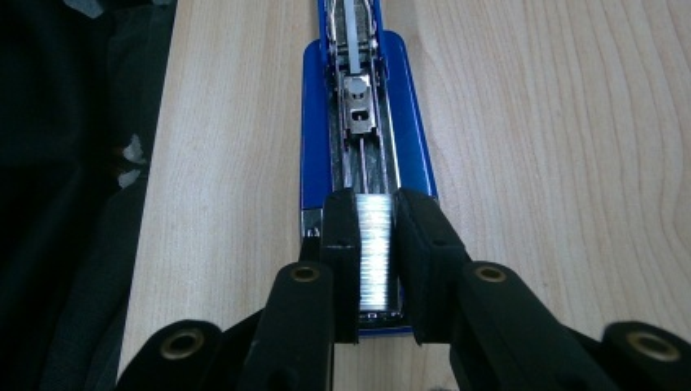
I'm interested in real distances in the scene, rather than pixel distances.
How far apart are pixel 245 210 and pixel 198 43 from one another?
99 mm

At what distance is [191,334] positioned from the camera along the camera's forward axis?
0.191ft

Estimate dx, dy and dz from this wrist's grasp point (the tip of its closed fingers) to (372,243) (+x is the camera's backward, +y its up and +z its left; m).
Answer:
(0.018, -0.006, 0.001)

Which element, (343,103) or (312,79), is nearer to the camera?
(343,103)

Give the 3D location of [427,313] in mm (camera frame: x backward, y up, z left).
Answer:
(-75, -25, -18)

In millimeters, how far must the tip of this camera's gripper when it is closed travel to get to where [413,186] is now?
37

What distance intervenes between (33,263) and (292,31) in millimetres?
199

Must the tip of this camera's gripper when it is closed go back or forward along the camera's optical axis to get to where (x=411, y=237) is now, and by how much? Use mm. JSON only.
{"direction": "back", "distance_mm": 29}

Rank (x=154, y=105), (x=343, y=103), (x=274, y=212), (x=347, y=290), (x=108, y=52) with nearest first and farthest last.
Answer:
(x=347, y=290), (x=343, y=103), (x=274, y=212), (x=154, y=105), (x=108, y=52)

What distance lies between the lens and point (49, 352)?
21.2 cm

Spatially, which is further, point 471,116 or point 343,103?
point 471,116

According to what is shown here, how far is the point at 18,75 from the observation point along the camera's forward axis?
0.220 metres

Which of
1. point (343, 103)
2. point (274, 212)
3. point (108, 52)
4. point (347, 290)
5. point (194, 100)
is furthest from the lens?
point (108, 52)

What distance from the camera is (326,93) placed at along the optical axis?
15.2cm

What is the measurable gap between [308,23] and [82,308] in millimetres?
220

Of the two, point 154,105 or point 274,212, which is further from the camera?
point 154,105

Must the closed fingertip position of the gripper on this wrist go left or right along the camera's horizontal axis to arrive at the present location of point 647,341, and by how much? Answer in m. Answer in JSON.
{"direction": "right", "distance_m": 0.038}

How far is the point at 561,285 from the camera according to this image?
0.451 feet

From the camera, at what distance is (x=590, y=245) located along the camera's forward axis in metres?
0.141

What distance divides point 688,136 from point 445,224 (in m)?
0.143

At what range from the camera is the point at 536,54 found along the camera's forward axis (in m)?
0.167

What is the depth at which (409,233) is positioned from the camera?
8.4cm

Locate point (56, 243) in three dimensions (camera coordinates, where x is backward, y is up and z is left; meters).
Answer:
(-0.212, -0.029, 0.174)

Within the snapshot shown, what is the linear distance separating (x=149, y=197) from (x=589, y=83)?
21.0 cm

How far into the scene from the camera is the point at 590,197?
0.146 m

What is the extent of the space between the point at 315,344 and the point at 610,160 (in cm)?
15.7

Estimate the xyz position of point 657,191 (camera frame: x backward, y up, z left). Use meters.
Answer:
(-0.144, 0.002, -0.128)
